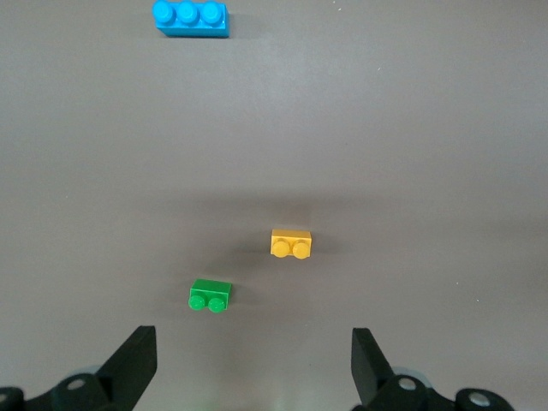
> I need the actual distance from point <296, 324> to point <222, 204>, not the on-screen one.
about 25.7 cm
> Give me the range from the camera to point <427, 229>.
about 55.5 cm
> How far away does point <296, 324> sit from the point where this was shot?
about 59.9 cm
